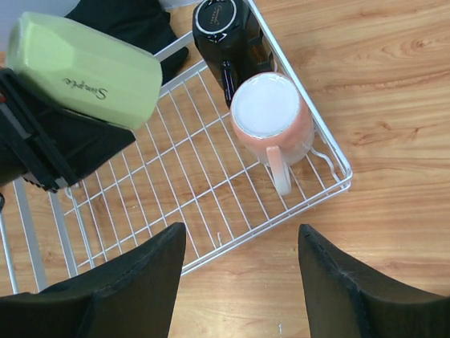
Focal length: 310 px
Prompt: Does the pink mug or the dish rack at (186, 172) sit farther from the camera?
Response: The dish rack is farther.

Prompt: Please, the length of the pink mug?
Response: It comes to about 111 mm.

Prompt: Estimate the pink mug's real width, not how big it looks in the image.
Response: Just about 75 mm.

